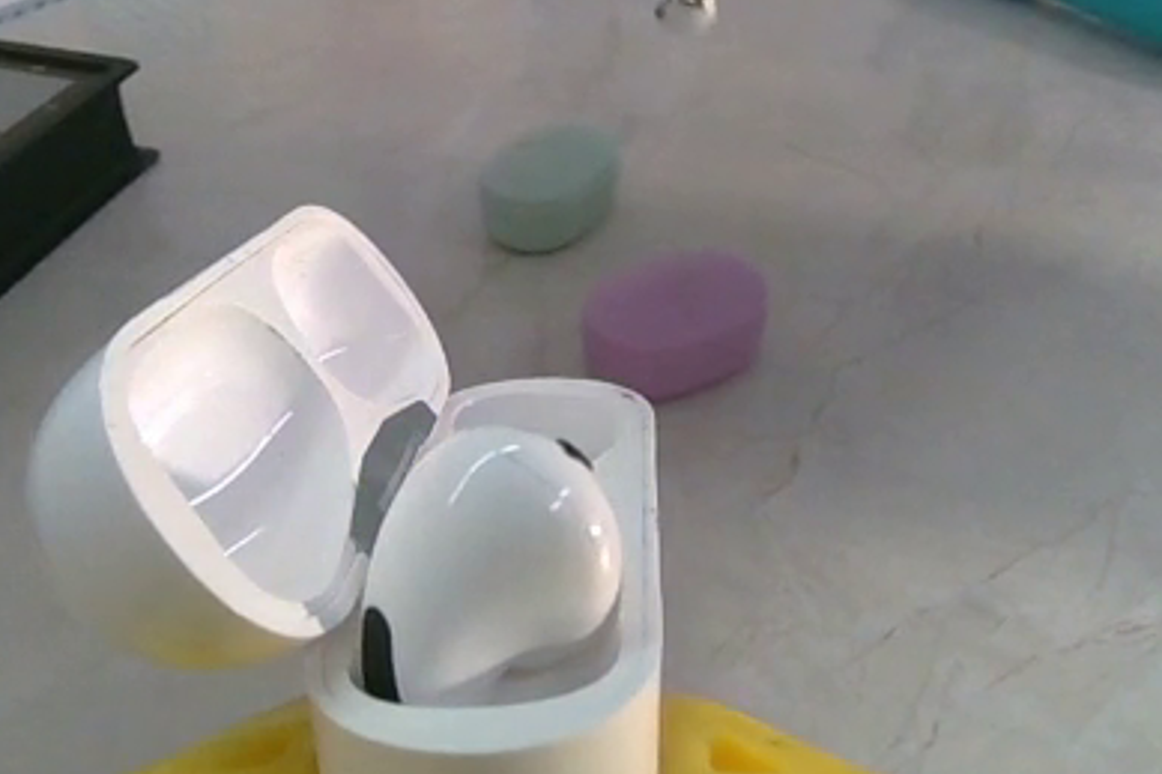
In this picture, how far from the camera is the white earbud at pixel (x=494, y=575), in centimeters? Approx. 7 cm.
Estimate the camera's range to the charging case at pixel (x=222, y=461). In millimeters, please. Approx. 72 mm.
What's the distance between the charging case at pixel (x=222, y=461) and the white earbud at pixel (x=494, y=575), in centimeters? Approx. 2 cm.
